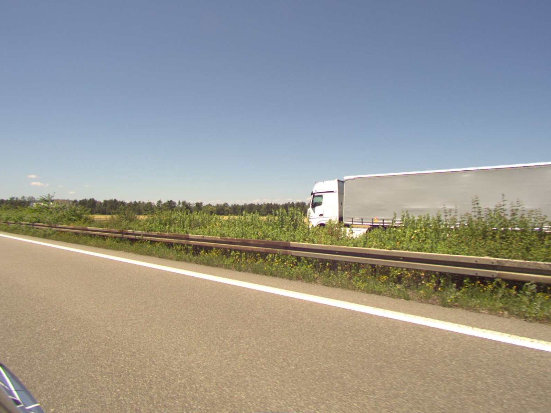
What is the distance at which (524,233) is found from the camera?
5951mm

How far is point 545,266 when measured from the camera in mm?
4765

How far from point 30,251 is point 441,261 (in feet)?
45.6

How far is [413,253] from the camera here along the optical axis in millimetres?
5917

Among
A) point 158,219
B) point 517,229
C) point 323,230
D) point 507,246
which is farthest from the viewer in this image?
point 158,219

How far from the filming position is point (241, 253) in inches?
415

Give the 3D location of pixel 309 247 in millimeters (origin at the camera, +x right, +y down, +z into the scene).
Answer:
(739, 855, 7408)

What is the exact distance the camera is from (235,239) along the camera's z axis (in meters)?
8.95

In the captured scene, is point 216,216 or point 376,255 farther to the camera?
point 216,216

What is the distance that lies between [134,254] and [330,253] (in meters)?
7.44

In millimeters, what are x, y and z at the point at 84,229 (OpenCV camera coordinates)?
(-8787, 1007, 15855)

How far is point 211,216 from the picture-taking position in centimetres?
1200

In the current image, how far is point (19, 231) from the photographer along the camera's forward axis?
22.3 meters

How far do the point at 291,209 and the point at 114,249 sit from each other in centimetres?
716

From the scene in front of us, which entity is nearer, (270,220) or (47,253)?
(270,220)

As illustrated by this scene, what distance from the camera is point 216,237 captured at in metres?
10.2

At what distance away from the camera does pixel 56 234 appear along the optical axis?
1851cm

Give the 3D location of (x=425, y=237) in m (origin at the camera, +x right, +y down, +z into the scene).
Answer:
(2.63, 0.54, 6.00)

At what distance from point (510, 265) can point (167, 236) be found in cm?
924

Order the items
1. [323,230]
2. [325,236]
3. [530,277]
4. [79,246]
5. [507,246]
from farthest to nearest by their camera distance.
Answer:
[79,246]
[323,230]
[325,236]
[507,246]
[530,277]

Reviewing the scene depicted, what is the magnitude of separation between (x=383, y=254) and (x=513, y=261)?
198cm

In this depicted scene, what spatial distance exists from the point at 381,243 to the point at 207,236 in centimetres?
491

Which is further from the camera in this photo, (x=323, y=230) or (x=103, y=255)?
(x=103, y=255)
